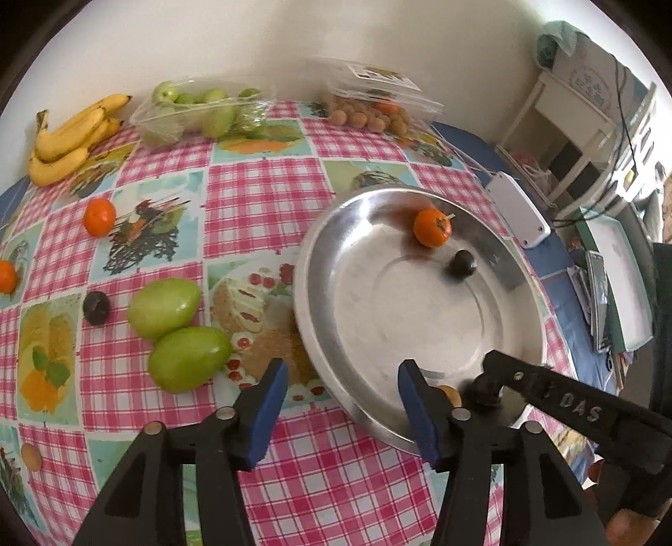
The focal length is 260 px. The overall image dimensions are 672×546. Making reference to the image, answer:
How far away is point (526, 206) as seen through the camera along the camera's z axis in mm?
279

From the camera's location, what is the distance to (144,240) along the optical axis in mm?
178

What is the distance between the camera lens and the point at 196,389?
0.467ft

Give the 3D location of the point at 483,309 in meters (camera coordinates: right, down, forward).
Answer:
(0.139, 0.014, 0.224)

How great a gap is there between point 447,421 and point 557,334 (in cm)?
29.1

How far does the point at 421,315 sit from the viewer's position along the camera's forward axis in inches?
8.11

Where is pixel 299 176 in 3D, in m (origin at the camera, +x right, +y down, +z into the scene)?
(-0.043, -0.125, 0.248)

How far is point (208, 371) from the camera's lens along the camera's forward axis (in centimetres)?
13.1

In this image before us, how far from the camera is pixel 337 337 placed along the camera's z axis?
0.178m

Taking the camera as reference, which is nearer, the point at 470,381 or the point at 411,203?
the point at 470,381

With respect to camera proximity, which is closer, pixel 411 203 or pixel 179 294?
pixel 179 294

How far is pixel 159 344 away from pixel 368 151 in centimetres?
30.9

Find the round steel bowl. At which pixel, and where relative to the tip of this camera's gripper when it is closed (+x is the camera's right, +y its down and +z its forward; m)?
(319,235), offset (-0.015, -0.077, 0.048)

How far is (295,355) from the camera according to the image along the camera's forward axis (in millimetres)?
169

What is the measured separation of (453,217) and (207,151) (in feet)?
0.941

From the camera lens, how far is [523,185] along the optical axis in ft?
1.378

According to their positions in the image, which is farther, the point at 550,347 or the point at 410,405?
the point at 550,347

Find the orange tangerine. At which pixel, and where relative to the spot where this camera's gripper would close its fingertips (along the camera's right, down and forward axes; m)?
[432,227], offset (0.083, -0.097, 0.087)

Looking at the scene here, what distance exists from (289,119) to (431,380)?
0.377 metres

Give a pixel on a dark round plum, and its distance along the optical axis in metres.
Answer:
(461, 264), 0.229 metres
